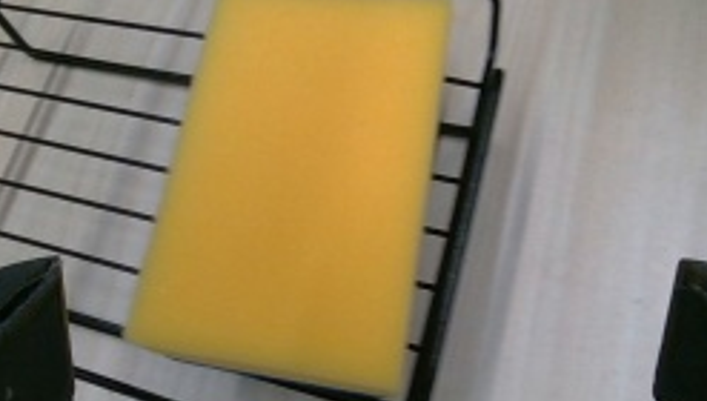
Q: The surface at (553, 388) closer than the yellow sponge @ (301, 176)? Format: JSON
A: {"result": false}
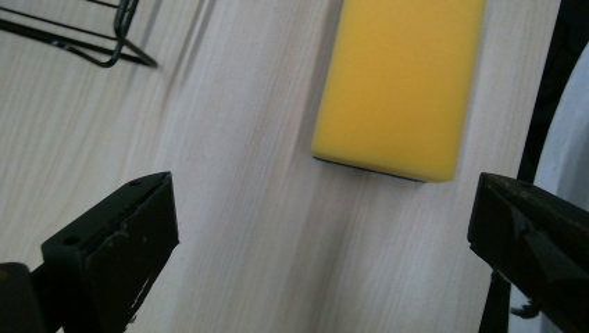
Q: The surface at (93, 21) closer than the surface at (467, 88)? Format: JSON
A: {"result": false}
